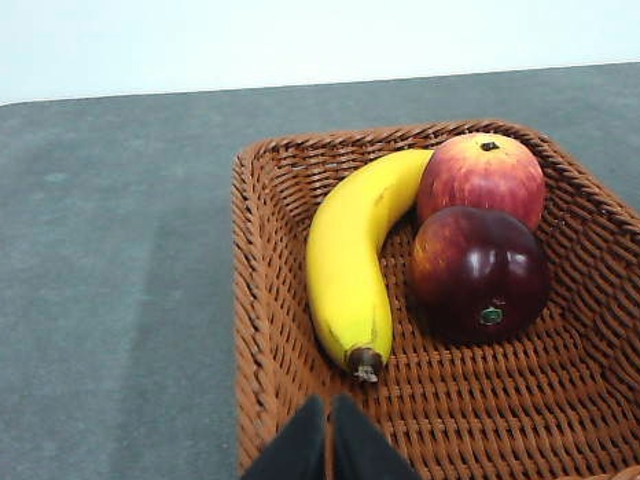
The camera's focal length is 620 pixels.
Tell me: the dark purple fruit at pixel <480, 273> or the red apple at pixel <480, 179>, which is nearer the camera?
The dark purple fruit.
I want to know how far the point at <253, 28> is from the camera.
714 millimetres.
Which is farther away in this picture, the point at <282, 312> or the point at <507, 200>?
The point at <507, 200>.
Tell me how far into the scene the yellow banana at pixel <353, 255> sits, measured from the camera.
310 millimetres.
The point at <323, 51> — depth?
737 millimetres.
Which is closer to where the photo was taken from, the point at <265, 198> or the point at <588, 422>?
The point at <588, 422>.
